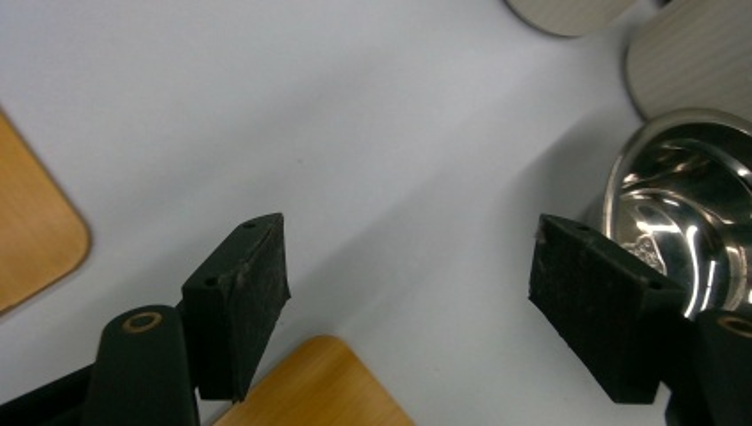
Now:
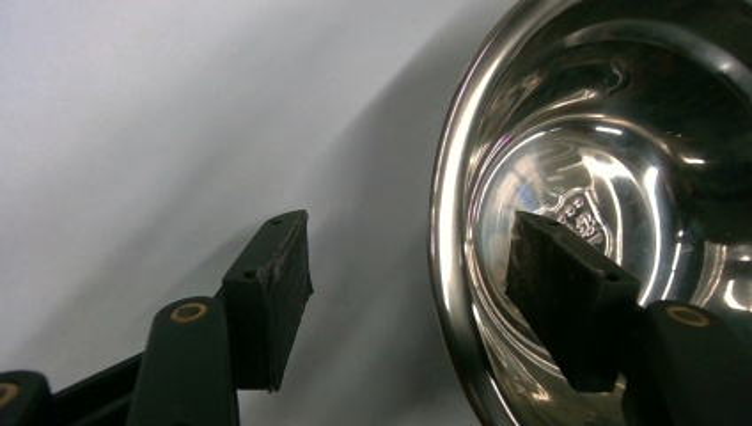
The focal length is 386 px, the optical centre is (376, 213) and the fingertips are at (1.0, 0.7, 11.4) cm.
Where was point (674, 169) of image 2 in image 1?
[712, 231]
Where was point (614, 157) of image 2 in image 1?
[671, 218]
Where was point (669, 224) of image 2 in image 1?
[704, 269]
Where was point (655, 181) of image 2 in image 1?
[693, 236]
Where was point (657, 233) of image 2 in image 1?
[695, 274]
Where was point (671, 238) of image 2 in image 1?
[705, 279]
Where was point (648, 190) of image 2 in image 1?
[691, 243]
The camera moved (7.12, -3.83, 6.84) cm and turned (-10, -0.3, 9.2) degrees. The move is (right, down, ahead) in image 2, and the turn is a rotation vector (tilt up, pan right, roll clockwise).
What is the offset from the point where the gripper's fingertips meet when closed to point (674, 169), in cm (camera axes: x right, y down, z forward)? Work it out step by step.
Match in image 1: (712, 231)
Lens distortion: small
Corrected for the turn = (712, 231) rotated by (10, 0.3, -9.2) degrees = (715, 108)
Shift in y = 108 - 169 = -61 px
Pixels from centre = 108 - 213 = -105 px
Depth = (focal length × move down - pixels from centre × move ahead) / shift = (386 × (-3.83) - (-105) × 6.84) / (-61) = (-1478.38 - (-718.2)) / (-61) = -760.18 / (-61) = 12.5 cm
Right of the camera ≈ 9.8 cm
Down from the camera ≈ -1.4 cm
From the fingertips = (right, down, depth) - fingertips = (9.8, -1.4, 12.5) - (1.0, 0.7, 11.4) = (8.8, -2.1, 1.1) cm
Between the fingers? no
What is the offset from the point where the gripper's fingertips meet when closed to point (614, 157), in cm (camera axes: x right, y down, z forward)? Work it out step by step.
Match in image 1: (671, 218)
Lens distortion: small
Corrected for the turn = (671, 218) rotated by (10, 0.3, -9.2) degrees = (673, 101)
Shift in x = 673 - 614 = 59 px
Pixels from centre = 673 - 376 = 297 px
Depth = (focal length × move right - pixels from centre × move ahead) / shift = (386 × 7.12 - 297 × 6.84) / 59 = (2748.32 - 2031.48) / 59 = 716.84 / 59 = 12.1 cm
Right of the camera = (x - centre x) × depth / focal length = (614 - 376) × 12.1 / 386 = 7.5 cm
Down from the camera = (y - centre y) × depth / focal length = (157 - 213) × 12.1 / 386 = -1.8 cm
From the fingertips = (right, down, depth) - fingertips = (7.5, -1.8, 12.1) - (1.0, 0.7, 11.4) = (6.5, -2.5, 0.7) cm
Between the fingers? no
